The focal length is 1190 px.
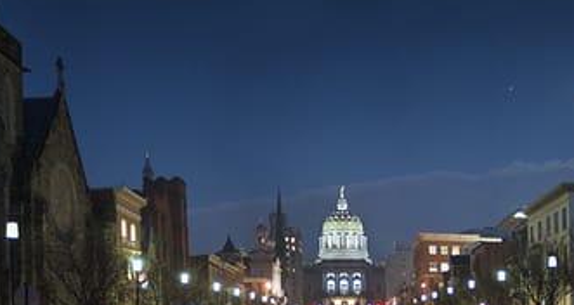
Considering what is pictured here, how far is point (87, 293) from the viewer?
57733 mm

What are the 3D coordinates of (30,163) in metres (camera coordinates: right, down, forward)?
(-14.98, 0.67, 70.60)

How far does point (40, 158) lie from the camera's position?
71.9 meters

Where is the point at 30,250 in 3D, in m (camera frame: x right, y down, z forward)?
(-14.93, 5.71, 70.22)

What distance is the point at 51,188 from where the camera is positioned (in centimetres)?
7493

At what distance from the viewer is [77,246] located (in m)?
77.3

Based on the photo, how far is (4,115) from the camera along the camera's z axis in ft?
226

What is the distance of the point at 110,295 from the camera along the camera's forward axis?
251 ft

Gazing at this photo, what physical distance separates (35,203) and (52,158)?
506 cm

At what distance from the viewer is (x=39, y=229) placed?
7092 centimetres

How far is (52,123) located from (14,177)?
6.46m

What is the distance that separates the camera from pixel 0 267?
66.0 m

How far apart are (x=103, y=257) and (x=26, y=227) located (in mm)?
6381

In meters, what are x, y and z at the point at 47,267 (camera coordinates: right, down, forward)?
(-14.39, 6.95, 72.54)

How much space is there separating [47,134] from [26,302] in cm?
3829

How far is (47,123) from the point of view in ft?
245
